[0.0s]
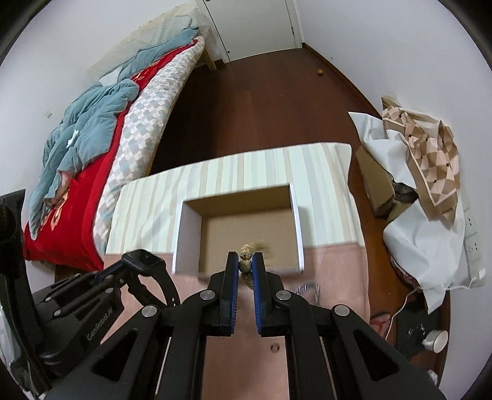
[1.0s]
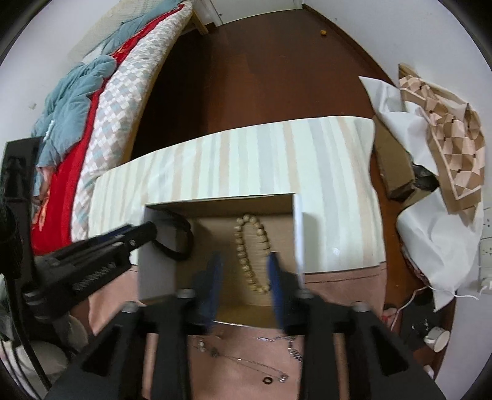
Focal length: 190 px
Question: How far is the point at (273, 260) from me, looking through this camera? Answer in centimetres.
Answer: Approx. 10.8 centimetres.

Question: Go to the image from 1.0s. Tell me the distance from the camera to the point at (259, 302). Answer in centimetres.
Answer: Approx. 21.0 centimetres.

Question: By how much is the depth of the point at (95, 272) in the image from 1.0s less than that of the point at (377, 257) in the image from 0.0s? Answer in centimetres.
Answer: 50.8 centimetres.

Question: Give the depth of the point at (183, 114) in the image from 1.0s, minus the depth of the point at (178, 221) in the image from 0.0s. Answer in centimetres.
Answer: 67.6 centimetres.

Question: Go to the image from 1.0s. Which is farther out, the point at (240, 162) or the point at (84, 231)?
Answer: The point at (84, 231).

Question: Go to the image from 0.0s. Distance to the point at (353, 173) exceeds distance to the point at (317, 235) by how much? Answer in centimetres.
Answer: Approx. 48.2 centimetres.

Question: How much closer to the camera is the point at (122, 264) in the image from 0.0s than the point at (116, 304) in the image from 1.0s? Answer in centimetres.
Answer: 13.0 centimetres.

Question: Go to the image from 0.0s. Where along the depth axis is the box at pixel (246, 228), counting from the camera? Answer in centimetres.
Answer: Approx. 32.4 centimetres.

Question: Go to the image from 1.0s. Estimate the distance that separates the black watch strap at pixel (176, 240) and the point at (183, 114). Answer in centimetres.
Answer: Approx. 95.7 centimetres.

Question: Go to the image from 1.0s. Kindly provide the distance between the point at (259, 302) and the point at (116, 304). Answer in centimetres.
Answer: Approx. 29.2 centimetres.

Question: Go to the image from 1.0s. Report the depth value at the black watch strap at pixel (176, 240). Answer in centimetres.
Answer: Approx. 26.1 centimetres.

